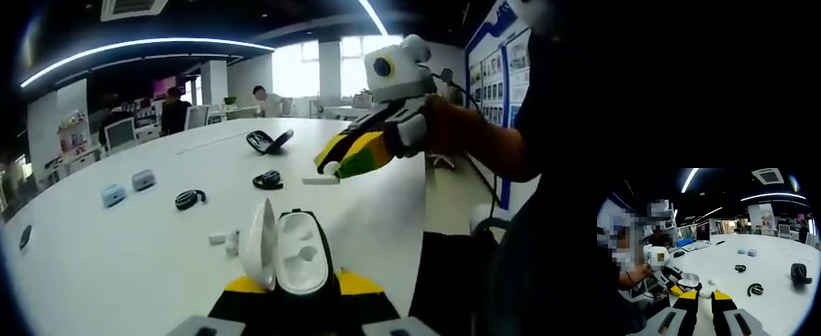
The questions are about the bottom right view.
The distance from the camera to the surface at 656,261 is 178 mm.
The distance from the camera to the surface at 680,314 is 46 mm.
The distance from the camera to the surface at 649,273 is 177 mm.
